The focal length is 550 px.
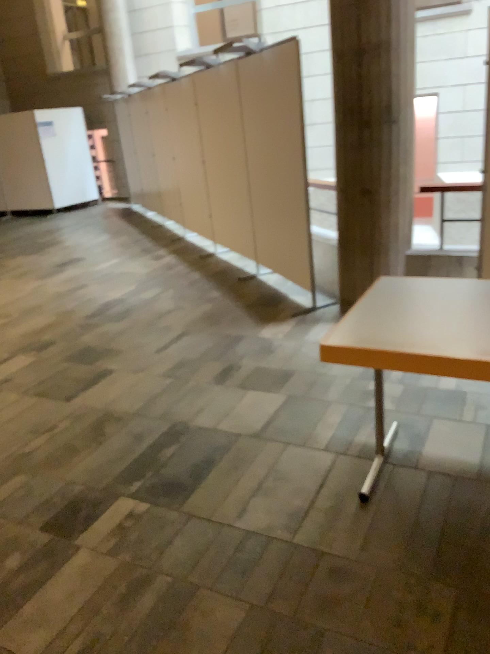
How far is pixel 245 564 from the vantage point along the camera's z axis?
6.49 feet

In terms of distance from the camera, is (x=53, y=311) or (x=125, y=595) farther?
(x=53, y=311)

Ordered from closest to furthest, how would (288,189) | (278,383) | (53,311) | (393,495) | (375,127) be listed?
(393,495) → (278,383) → (375,127) → (288,189) → (53,311)

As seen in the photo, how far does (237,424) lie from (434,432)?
0.98m

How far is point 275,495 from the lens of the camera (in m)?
2.32

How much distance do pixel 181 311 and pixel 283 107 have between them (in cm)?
182

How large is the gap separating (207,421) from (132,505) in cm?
71

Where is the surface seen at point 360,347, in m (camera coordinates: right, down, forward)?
(0.39, 0.08, 1.89)

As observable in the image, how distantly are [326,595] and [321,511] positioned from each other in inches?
16.4

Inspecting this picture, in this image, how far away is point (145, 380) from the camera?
350cm

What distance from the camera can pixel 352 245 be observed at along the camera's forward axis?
397cm

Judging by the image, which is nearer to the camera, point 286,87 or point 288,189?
point 286,87

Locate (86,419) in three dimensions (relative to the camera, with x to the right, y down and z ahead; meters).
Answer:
(-0.89, 0.53, 3.09)

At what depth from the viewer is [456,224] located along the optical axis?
3898mm

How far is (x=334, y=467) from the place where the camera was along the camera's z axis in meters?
2.47

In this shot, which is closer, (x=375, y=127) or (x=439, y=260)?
(x=375, y=127)

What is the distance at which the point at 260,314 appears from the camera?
4434 millimetres

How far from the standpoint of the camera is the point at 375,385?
244 centimetres

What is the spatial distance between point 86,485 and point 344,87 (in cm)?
287

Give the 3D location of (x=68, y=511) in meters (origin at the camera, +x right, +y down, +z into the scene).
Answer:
(-0.76, 0.79, 2.35)

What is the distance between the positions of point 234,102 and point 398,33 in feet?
6.23

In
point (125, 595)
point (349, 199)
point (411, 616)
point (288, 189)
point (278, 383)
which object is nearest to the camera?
point (411, 616)

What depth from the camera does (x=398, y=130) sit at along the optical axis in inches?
140
